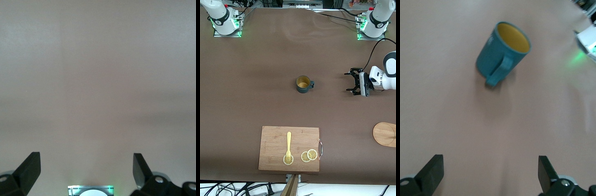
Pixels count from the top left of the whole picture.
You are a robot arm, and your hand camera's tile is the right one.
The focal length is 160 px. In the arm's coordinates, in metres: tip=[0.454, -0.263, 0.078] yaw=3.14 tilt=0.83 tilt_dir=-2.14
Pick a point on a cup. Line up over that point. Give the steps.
Cup: at (502, 52)
Spot straight below the gripper: (464, 171)
Offset right in the picture ≈ 0.023 m
Offset up in the picture ≈ 0.183 m
Picture right, in the arm's axes = (cos(yaw), sin(yaw)) = (cos(3.14), sin(3.14)) = (-1.000, 0.002)
Picture up, in the arm's axes = (-sin(yaw), cos(yaw)) = (-0.002, -1.000)
Move = offset right × picture right + offset up × picture up = 0.023 × (-1.000, 0.002) + 0.183 × (-0.002, -1.000) = (-0.023, -0.183) m
New position = tip + move = (0.454, -0.263) + (-0.023, -0.183) = (0.431, -0.446) m
Length of the move = √((-0.023)² + (-0.183)²) = 0.184 m
Already lined up (within 0.02 m)? 0.184 ≥ 0.02, so no
